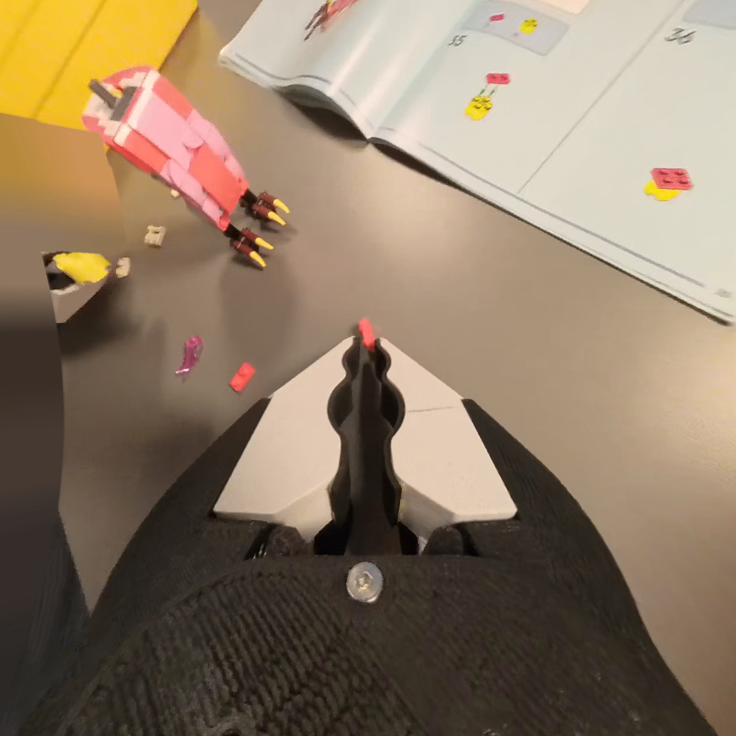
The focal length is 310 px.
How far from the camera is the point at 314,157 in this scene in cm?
20.2

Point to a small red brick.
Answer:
[366, 333]

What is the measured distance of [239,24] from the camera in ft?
0.868

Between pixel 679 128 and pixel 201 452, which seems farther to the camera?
pixel 201 452

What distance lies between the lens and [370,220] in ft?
0.578

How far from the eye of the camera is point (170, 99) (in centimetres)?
12.7

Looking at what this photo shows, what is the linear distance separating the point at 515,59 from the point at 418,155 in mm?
64

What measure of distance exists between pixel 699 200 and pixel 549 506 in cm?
14.2

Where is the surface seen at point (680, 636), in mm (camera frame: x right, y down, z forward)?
(101, 87, 100)

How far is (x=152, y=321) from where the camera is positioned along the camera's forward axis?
0.757 ft

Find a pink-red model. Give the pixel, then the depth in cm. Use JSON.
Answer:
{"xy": [175, 147], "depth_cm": 13.3}

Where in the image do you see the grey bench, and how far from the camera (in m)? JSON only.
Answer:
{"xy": [458, 279], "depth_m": 0.151}

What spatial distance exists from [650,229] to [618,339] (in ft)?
0.155

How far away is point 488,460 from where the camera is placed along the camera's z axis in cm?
7.6

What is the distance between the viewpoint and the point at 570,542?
2.32 inches

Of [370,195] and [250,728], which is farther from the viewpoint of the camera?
[370,195]

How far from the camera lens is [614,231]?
0.129 m

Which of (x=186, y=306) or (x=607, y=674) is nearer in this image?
(x=607, y=674)

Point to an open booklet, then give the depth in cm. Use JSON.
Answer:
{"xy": [517, 131], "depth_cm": 15.2}

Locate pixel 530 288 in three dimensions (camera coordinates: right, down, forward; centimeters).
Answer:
(7.2, -3.6, 13.8)

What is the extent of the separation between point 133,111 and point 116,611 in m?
0.165
